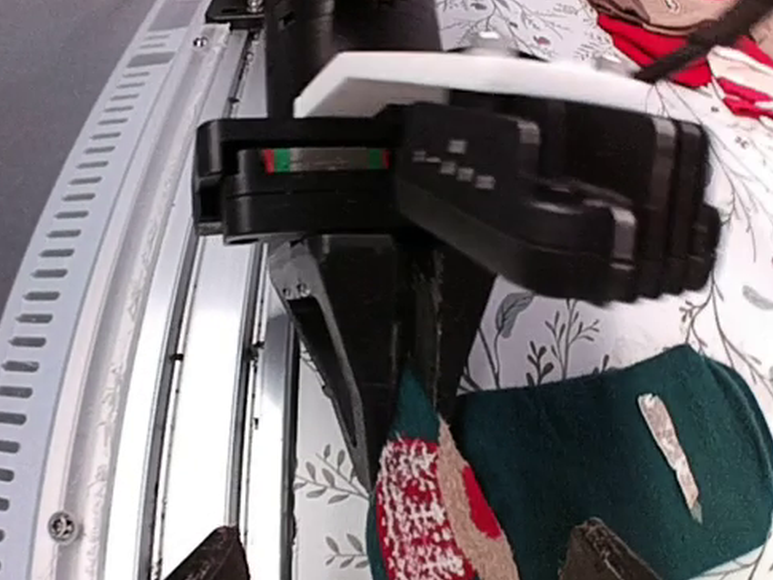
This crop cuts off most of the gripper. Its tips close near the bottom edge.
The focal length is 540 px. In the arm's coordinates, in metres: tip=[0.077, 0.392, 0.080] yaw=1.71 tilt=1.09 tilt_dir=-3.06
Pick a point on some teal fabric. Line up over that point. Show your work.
Teal fabric: pixel (563, 453)
Where the gripper would land: (395, 569)
Offset right in the image ≈ 0.059 m
Offset up in the image ≈ 0.039 m
Image right, in the arm's axes = (cos(yaw), sin(yaw)) = (cos(1.71), sin(1.71)) = (-0.139, 0.990)
Image up, in the arm's axes = (-sin(yaw), cos(yaw)) = (-0.990, -0.139)
Move = offset right × image right + offset up × image up = 0.059 × (-0.139, 0.990) + 0.039 × (-0.990, -0.139) = (-0.047, 0.053) m
Goal = tip + move = (0.077, 0.392) + (-0.047, 0.053) = (0.030, 0.445) m
Length of the move = √((-0.047)² + 0.053²) = 0.071 m
Lined up before the move (within 0.02 m)? 0.071 ≥ 0.02, so no
